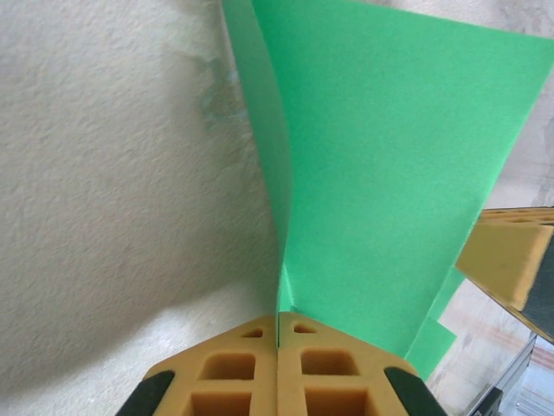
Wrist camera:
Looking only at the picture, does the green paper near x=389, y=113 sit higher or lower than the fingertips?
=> higher
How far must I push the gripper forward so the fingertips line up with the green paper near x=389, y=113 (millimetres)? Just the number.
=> 29
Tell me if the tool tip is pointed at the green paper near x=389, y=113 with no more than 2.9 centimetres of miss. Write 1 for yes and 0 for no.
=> 0
